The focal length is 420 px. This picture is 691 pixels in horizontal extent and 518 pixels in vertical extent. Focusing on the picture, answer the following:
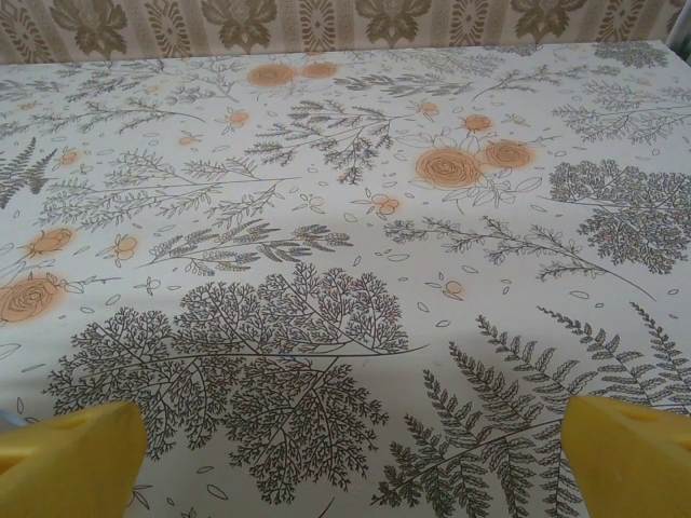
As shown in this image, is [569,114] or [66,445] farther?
[569,114]

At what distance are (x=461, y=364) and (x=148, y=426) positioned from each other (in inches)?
5.08

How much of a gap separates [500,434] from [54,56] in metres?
0.511

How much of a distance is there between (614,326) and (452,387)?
8.1 centimetres

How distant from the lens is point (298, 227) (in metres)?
0.233

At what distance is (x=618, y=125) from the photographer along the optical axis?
0.938ft

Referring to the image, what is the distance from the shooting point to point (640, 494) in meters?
0.071

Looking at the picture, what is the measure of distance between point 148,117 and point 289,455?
0.273 m

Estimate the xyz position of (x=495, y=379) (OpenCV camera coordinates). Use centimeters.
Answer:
(6.0, 4.9, 17.2)

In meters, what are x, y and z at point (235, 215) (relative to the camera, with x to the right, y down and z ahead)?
(-0.065, -0.025, 0.241)

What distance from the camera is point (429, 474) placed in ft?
0.492

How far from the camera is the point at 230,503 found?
0.480 ft

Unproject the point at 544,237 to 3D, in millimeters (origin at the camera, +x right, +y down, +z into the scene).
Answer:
(103, -11, 221)

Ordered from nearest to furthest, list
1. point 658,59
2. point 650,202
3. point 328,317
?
point 328,317 → point 650,202 → point 658,59

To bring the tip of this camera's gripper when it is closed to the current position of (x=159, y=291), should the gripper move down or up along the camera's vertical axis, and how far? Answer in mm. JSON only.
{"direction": "up", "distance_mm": 19}

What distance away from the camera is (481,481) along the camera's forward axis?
14.8cm

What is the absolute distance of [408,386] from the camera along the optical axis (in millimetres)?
172

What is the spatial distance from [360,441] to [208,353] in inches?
2.99

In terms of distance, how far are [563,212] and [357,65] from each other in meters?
0.216

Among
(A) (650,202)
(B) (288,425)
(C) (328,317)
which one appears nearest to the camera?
(B) (288,425)

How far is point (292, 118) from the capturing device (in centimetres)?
30.6

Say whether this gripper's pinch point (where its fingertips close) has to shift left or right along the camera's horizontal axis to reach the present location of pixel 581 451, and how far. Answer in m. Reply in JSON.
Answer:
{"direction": "right", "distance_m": 0.048}

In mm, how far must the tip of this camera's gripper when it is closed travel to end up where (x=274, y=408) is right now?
84

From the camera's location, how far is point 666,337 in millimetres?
181

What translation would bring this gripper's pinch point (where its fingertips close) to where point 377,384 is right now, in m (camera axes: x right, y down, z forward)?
(0.011, 0.016, 0.079)

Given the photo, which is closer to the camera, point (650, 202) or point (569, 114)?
point (650, 202)

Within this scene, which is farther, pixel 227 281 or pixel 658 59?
pixel 658 59
